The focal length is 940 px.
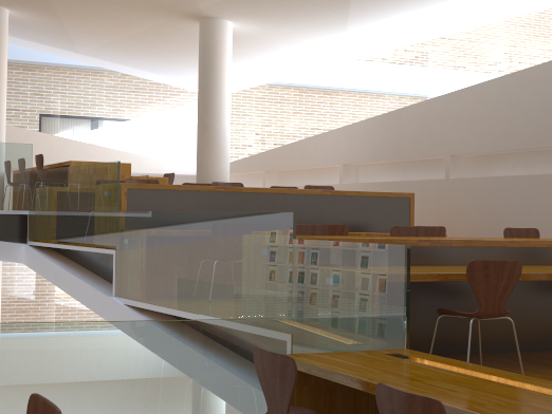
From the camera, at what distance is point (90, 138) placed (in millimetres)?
15663

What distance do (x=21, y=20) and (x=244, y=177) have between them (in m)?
4.43

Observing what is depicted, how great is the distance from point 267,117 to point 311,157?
1.76m

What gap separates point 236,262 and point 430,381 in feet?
8.93

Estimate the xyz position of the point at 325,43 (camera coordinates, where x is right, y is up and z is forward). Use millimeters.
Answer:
(652, 2187, 12607)

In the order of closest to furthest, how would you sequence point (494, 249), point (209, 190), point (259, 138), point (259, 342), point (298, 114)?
point (259, 342)
point (494, 249)
point (209, 190)
point (298, 114)
point (259, 138)

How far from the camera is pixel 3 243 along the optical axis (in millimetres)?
10368

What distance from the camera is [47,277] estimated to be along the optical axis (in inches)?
385

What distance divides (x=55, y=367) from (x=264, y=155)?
33.9 ft

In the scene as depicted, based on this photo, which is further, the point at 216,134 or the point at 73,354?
the point at 216,134

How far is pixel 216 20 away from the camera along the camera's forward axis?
11.9m

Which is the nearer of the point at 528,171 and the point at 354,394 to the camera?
the point at 354,394

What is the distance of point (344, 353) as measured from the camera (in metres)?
4.76

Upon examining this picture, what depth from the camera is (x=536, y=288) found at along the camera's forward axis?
6814 mm

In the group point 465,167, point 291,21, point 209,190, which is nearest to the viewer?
point 209,190

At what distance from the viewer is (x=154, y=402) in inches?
176

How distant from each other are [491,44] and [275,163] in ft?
15.5

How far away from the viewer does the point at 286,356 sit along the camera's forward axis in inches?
157

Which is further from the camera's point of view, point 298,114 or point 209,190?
point 298,114

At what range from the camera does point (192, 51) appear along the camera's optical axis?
13.9 meters

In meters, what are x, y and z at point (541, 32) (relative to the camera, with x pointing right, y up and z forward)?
(2.63, 1.74, 9.53)

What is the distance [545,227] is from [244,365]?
5.41 meters

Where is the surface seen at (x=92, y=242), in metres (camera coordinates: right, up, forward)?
(-1.74, -0.34, 8.81)
